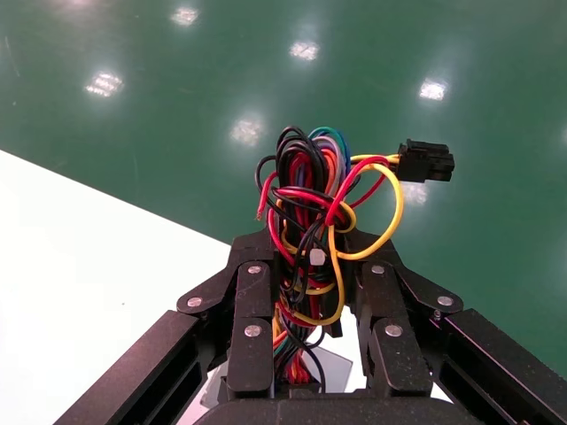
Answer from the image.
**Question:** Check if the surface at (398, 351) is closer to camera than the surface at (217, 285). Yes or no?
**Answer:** yes

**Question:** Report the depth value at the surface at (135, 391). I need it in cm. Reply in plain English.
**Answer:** Relative to the camera, the surface at (135, 391) sits at a depth of 7.1 cm.

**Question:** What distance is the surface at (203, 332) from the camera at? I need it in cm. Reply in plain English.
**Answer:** From the viewpoint of this photo, the surface at (203, 332) is 9.3 cm away.

